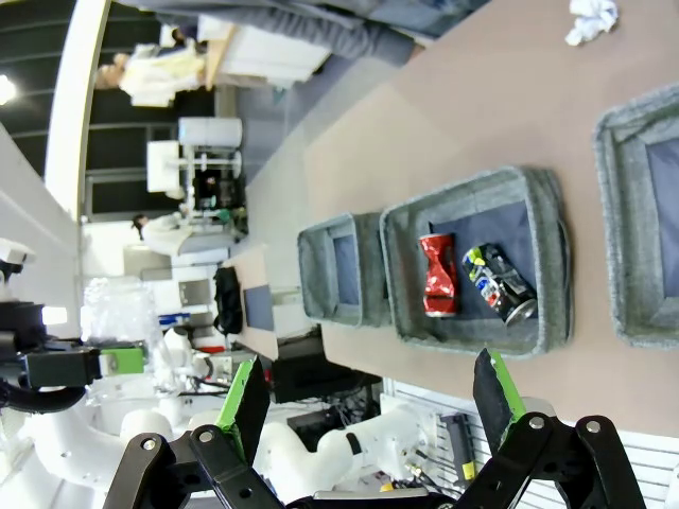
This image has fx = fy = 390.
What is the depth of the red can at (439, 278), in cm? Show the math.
True size ≈ 12.6 cm
Edge pixels: (436, 234), (442, 317)
Size in the image = √((442 - 436)² + (317 - 234)²) = 83 px
Distance = focal length · true size / size in the image = 390 · 12.6 / 83 = 59.2 cm
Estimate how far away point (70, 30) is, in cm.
418.6
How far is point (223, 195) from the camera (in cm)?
539.5
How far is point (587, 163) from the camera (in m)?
0.375
